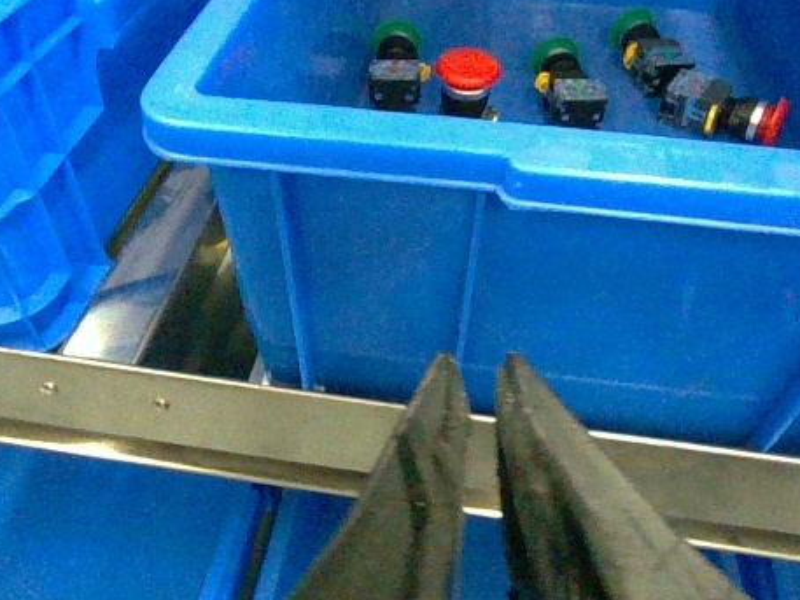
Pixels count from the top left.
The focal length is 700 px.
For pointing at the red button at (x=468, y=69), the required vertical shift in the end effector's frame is down.
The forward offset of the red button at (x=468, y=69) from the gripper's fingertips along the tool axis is 38.5 cm.
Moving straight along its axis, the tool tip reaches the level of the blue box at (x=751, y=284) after 11.7 cm.
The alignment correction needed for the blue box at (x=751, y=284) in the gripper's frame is 10.8 cm to the right and 6.8 cm down.
